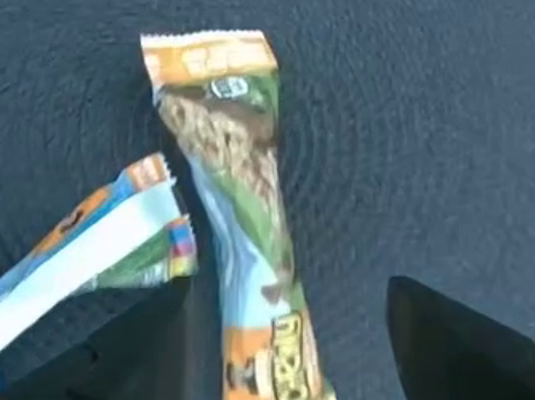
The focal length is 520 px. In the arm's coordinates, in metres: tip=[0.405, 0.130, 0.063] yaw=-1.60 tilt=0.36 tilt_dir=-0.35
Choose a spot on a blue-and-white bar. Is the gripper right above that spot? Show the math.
Blue-and-white bar: at (24, 298)
Going straight down, the gripper lands at: (257, 269)
Offset right in the image ≈ -0.066 m
Offset up in the image ≈ -0.007 m
Image right, in the arm's axes = (cos(yaw), sin(yaw)) = (cos(-1.60), sin(-1.60)) = (-0.029, -1.000)
Image up, in the arm's axes = (-sin(yaw), cos(yaw)) = (1.000, -0.029)
Move = offset right × image right + offset up × image up = -0.066 × (-0.029, -1.000) + (-0.007) × (1.000, -0.029) = (-0.005, 0.066) m
Target = tip + move = (0.405, 0.130) + (-0.005, 0.066) = (0.400, 0.196) m
Length of the move = √((-0.005)² + 0.066²) = 0.066 m
Lined up (within 0.02 m)? 0.066 ≥ 0.02, so no
